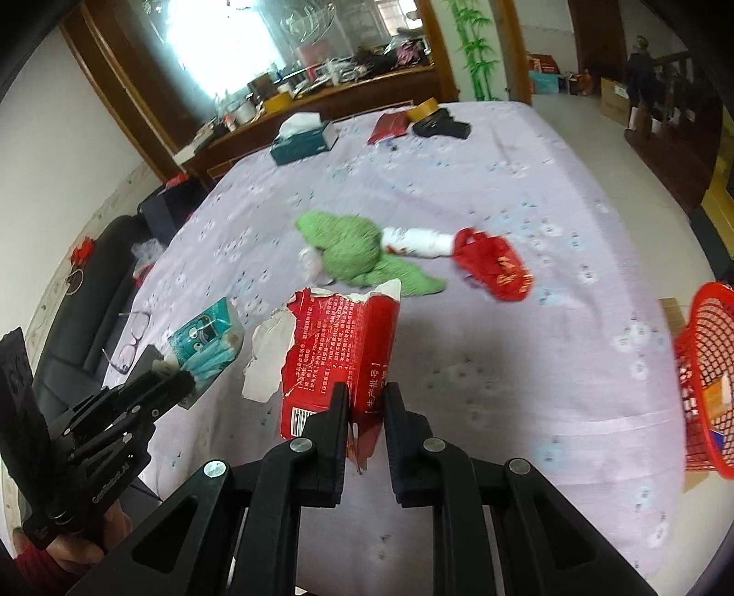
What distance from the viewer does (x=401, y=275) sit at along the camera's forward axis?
10.66 inches

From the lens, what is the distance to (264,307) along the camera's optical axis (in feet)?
1.097

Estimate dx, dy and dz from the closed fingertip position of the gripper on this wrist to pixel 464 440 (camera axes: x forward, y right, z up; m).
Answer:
(0.054, 0.074, -0.054)

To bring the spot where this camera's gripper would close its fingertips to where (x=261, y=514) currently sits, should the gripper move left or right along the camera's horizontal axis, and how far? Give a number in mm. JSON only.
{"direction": "left", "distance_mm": 23}

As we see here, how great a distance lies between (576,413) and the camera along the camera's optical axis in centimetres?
15.6

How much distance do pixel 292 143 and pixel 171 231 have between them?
3.044 ft

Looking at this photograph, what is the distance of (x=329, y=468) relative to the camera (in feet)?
0.227

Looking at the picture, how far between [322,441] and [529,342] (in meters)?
0.195

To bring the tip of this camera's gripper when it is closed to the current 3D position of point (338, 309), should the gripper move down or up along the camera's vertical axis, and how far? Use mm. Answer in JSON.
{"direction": "up", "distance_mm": 40}

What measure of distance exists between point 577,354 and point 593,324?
35 mm

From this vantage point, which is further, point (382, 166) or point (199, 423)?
point (382, 166)

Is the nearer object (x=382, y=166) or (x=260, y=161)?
(x=382, y=166)

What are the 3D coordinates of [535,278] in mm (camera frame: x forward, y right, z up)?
(230, 165, 37)

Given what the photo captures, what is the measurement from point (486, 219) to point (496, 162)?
150 millimetres

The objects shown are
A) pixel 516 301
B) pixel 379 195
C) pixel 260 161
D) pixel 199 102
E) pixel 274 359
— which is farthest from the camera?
pixel 199 102

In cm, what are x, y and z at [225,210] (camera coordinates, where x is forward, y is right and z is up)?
(56.6, -31.6, 24.7)

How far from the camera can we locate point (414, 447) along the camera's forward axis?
0.248ft

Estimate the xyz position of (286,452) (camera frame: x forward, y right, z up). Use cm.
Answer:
(7.0, -2.1, -3.8)

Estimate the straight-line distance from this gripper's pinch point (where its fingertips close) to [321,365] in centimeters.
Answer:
2.4

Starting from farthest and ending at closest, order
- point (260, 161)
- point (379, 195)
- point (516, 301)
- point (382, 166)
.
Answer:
point (260, 161) > point (382, 166) > point (379, 195) > point (516, 301)

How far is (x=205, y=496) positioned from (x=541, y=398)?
21.5cm

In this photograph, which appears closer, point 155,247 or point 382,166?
point 382,166

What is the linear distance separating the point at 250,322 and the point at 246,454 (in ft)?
0.532

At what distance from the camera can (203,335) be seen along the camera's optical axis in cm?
17.0

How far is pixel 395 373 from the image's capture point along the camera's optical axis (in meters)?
0.233

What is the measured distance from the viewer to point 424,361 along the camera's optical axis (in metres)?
0.229

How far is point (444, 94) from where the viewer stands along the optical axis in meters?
0.665
